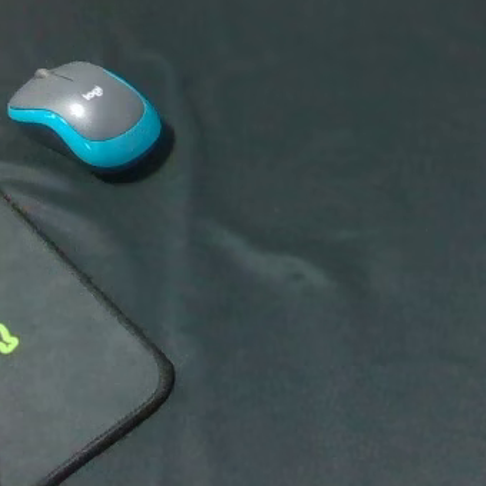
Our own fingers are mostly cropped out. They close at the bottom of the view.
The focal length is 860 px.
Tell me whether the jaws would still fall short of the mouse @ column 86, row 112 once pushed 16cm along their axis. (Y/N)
Y

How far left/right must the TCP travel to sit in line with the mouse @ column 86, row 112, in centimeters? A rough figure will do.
11 to the left

